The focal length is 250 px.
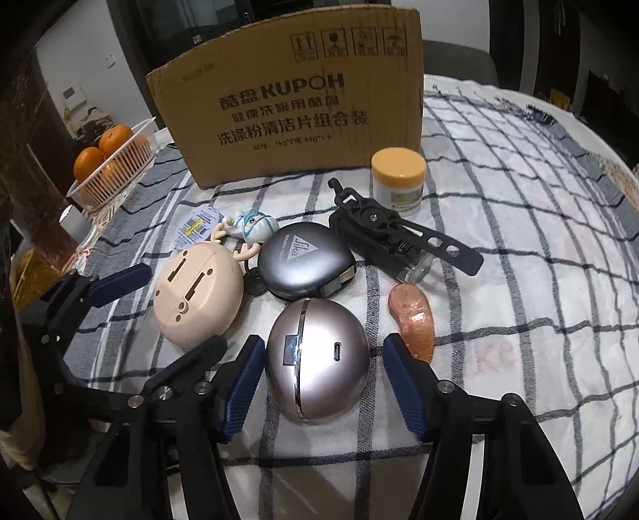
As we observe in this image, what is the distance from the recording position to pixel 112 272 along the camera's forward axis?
0.684 feet

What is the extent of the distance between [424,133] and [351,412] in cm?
29.9

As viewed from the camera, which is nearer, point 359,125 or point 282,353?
point 282,353

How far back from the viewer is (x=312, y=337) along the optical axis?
109 mm

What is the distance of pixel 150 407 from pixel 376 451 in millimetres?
104

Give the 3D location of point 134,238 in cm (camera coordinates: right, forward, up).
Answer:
(-22.5, 23.0, 4.5)

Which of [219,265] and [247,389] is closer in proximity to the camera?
[247,389]

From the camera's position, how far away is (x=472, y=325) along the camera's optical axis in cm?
12.4

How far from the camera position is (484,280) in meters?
0.14

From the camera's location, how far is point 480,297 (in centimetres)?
13.2

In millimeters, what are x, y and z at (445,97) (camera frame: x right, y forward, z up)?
(229, 327, 333)

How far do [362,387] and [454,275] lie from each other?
9.2 cm

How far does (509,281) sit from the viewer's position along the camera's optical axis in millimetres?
133

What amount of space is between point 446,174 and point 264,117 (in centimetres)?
17.0

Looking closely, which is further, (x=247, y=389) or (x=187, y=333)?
(x=187, y=333)

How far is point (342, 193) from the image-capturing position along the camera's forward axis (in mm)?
151

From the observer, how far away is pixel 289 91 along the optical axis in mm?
150
